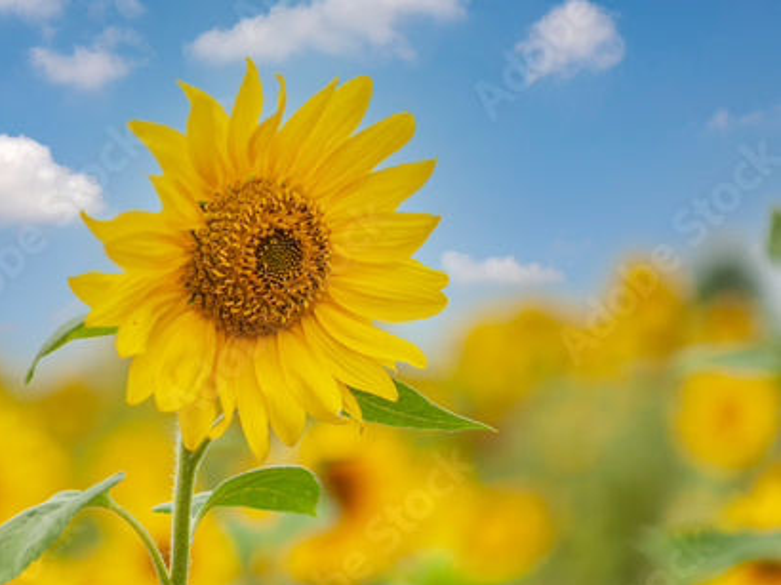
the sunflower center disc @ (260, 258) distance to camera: 66.3 cm
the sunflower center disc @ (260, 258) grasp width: 5.9 cm
